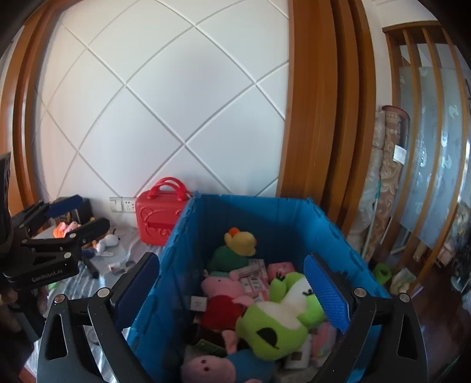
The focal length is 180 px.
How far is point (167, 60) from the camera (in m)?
0.581
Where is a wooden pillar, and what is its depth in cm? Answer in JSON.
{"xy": [311, 103], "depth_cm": 62.8}
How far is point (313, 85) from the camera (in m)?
0.595
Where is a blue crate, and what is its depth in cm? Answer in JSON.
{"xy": [256, 212], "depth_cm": 61.8}
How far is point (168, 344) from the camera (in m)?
0.218
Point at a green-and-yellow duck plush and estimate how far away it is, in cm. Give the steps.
Position in the image: (235, 247)
Endpoints: (223, 271), (247, 231)
Span in pixels = √((247 - 223)² + (271 - 231)²) = 47 px
True span ≈ 15.6 cm
Depth = focal length × true span / span in pixels = 180 × 15.6 / 47 = 59.7 cm
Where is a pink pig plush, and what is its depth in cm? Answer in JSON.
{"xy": [223, 298], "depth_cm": 39.1}
